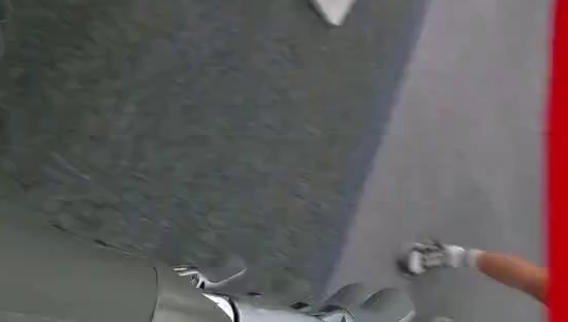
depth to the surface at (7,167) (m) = 0.85
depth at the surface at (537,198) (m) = 2.59
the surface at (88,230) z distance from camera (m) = 0.93
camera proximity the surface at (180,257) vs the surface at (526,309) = surface at (180,257)
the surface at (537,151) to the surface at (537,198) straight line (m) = 0.32
